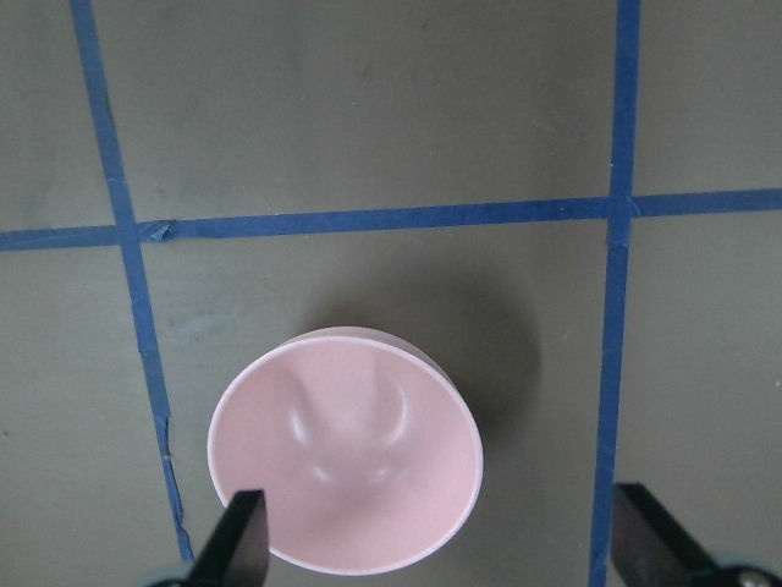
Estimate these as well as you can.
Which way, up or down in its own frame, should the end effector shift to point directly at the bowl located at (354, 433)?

down

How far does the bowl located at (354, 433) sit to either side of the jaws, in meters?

left by 0.033

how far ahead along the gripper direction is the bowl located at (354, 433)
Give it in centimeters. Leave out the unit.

13.4

